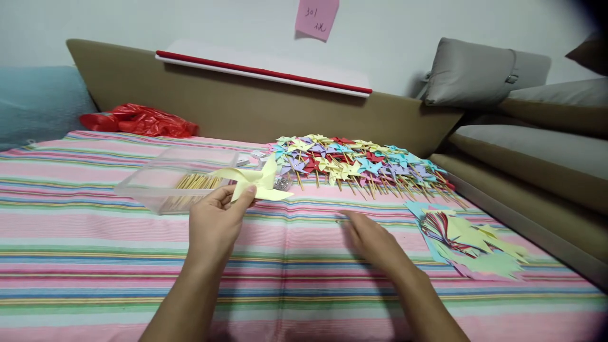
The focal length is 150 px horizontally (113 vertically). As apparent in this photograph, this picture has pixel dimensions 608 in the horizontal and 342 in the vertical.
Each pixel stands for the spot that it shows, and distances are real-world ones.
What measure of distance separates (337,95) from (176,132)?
688 millimetres

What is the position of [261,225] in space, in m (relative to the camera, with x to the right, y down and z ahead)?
(-0.080, 0.157, 0.336)

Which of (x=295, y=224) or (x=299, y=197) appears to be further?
(x=299, y=197)

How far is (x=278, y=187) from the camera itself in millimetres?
458

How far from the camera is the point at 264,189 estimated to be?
0.243 m

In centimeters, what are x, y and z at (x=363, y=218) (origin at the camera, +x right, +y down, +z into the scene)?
(12.9, 12.1, 29.7)

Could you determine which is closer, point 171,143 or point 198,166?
point 198,166

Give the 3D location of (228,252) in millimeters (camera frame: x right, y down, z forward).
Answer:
(-81, 124, 176)

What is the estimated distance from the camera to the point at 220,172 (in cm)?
21.3

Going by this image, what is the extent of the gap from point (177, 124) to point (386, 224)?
880 millimetres

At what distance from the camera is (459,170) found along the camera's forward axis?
2.009ft

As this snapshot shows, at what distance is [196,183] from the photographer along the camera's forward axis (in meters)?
0.405

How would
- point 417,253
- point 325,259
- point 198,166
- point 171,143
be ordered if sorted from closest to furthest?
point 325,259 < point 417,253 < point 198,166 < point 171,143

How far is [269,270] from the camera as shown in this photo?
0.859ft

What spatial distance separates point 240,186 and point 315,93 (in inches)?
24.10

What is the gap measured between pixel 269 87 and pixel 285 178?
495 mm

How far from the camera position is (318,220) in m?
0.372

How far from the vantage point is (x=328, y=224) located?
14.42 inches

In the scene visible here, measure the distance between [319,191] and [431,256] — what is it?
31.3 cm

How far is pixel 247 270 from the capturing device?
0.837ft

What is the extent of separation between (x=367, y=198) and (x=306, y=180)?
0.208 metres

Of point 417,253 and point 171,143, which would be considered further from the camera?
point 171,143

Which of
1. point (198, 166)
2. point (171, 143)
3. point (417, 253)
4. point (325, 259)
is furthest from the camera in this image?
point (171, 143)
